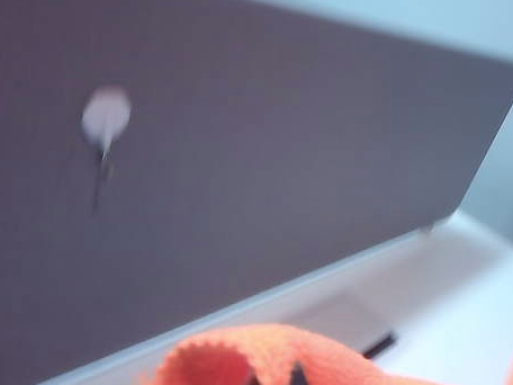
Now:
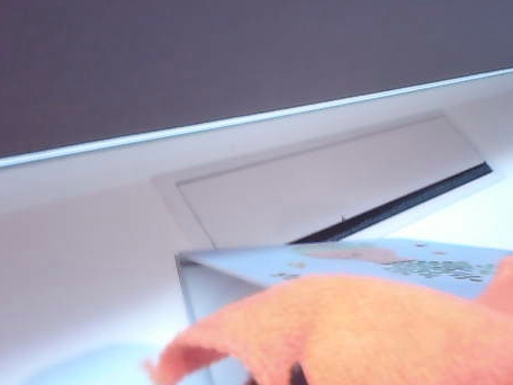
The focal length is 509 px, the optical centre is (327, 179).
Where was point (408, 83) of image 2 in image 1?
[308, 273]
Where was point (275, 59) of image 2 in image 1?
[165, 286]
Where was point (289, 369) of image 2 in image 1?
on the gripper
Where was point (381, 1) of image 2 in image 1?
[254, 220]
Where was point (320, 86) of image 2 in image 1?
[218, 296]
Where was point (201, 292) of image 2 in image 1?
out of view
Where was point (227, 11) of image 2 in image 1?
[110, 263]
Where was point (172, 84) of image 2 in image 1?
[69, 331]
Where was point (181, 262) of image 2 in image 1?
out of view
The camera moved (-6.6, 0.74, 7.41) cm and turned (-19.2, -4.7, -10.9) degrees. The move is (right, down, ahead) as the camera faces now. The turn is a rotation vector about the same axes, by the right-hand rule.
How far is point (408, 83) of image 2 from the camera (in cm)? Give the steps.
Same point in image 1: (308, 273)
Lens distortion: small
With the camera's turn undone = (308, 273) rotated by (19.2, 4.7, 10.9) degrees = (349, 100)
Shift in x = 349 - 408 = -59 px
Pixels from centre = 349 - 327 = 22 px
Depth = (focal length · move right - pixels from centre · move ahead) / shift = (509 · (-6.6) - 22 · 7.41) / (-59) = (-3359.4 - 163.02) / (-59) = -3522.42 / (-59) = 59.7 cm
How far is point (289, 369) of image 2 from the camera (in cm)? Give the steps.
Same point in image 1: it moves with the camera, so can't triangulate
Depth ≈ 9.3 cm
